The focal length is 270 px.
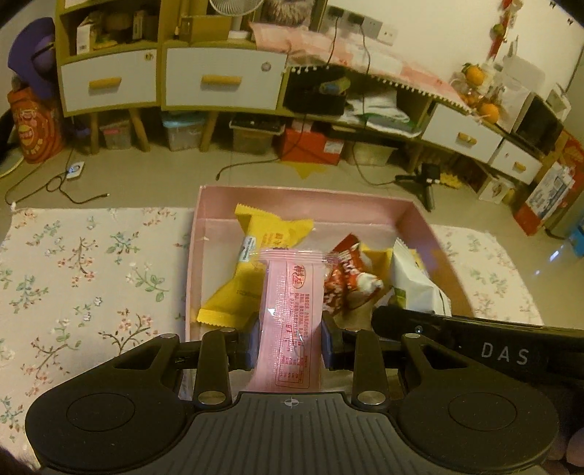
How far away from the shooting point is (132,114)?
2.376 feet

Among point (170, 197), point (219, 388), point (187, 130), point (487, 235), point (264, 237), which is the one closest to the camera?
point (219, 388)

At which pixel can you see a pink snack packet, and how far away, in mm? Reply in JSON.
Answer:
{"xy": [292, 314], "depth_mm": 133}

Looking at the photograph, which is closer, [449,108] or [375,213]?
[375,213]

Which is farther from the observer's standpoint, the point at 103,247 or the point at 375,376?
the point at 103,247

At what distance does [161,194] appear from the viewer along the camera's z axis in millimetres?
749

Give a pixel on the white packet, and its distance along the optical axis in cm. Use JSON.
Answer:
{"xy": [412, 285], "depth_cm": 15.1}

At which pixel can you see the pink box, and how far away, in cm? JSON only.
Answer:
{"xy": [303, 196], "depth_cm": 28.2}

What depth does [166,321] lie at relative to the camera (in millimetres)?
206

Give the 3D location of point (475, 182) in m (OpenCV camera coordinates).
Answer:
(0.993, -0.378, 1.206)

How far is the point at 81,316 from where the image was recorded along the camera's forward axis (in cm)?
18.4

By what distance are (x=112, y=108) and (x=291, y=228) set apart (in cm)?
86.6

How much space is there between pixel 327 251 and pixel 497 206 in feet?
4.97

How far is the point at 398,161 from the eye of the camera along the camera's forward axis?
1.14 m

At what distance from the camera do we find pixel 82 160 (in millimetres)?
758

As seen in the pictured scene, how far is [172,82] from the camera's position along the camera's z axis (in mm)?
655

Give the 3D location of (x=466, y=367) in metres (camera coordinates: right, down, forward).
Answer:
(0.053, 0.035, 0.065)

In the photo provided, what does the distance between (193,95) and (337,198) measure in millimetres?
698

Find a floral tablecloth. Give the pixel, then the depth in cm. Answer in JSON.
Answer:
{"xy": [83, 277], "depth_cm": 20.7}

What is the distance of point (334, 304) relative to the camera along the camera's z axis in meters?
0.21

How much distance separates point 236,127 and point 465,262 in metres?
0.78
